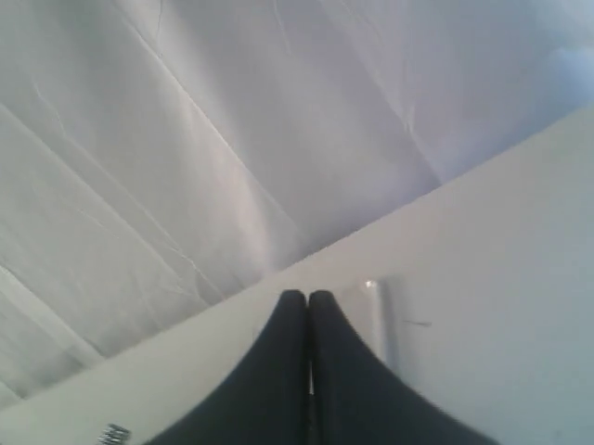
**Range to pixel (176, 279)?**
Pixel (176, 279) sits about 81.3 cm away.

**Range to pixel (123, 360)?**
About 74.1 cm from the camera.

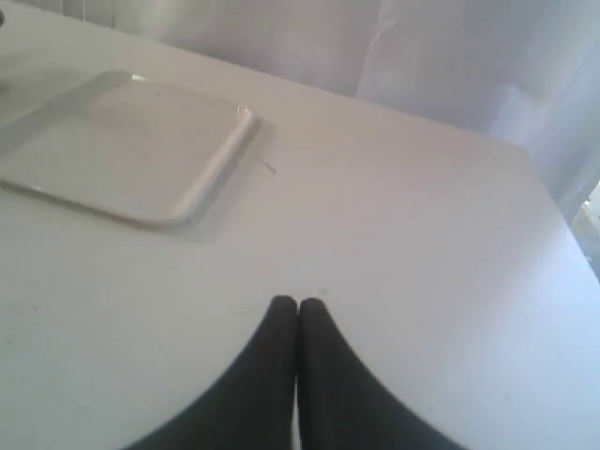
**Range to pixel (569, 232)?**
Pixel (569, 232) sits about 47.0 cm away.

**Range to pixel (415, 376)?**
About 29.0 cm from the camera.

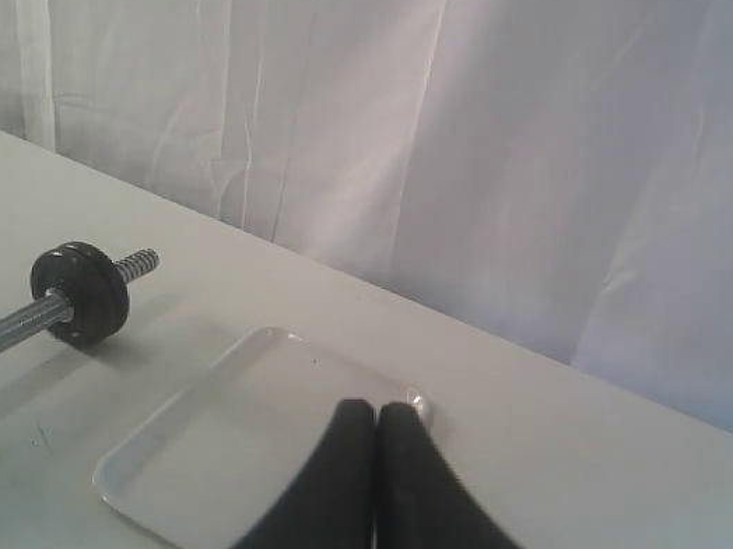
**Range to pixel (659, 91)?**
Pixel (659, 91) sits about 60.1 cm away.

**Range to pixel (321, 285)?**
About 78.1 cm from the camera.

